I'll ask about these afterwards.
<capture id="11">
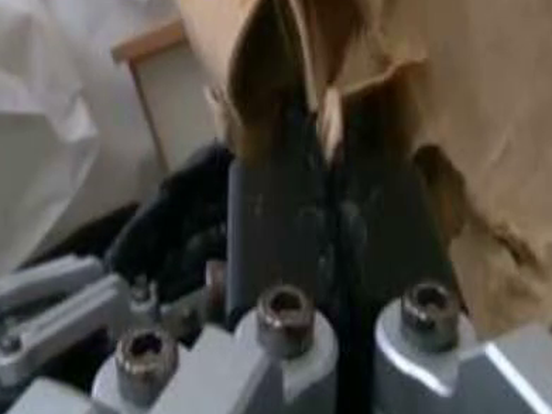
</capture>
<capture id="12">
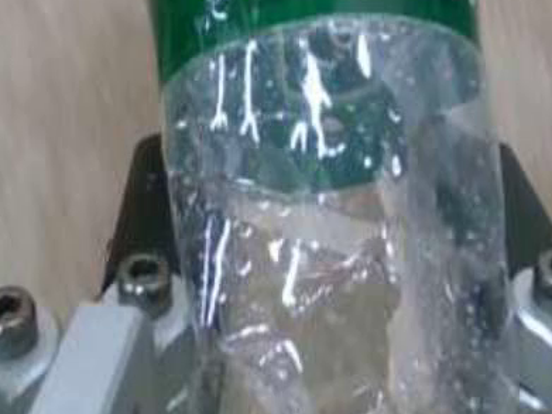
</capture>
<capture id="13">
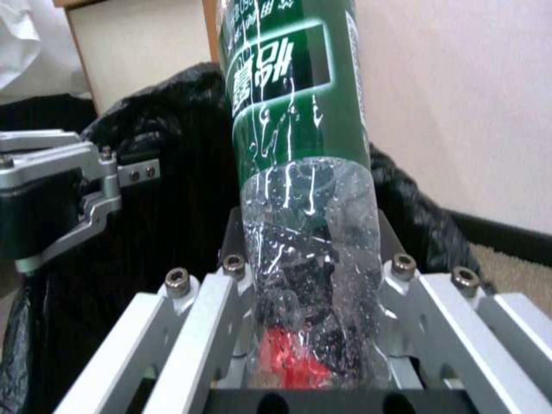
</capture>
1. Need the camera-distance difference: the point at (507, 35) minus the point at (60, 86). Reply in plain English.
My estimate is -96mm.
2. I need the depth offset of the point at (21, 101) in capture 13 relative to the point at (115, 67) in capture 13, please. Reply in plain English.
The point at (21, 101) in capture 13 sits 89mm further back.
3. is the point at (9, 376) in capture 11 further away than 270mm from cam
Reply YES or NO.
NO
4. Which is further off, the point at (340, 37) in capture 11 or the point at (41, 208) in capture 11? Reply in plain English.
The point at (41, 208) in capture 11, by depth.
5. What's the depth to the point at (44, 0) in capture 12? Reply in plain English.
It's 308mm away.
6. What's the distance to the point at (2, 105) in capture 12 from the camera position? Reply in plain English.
Depth: 283mm.
